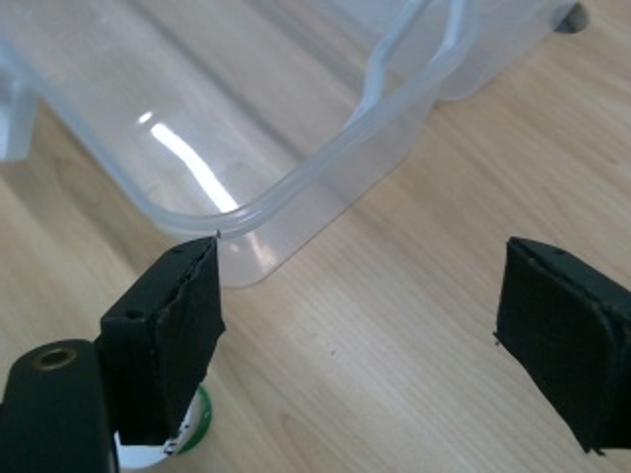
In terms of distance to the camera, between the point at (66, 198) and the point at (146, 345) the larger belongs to the point at (66, 198).
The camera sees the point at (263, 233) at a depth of 265 mm.
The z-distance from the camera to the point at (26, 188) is 270 mm.
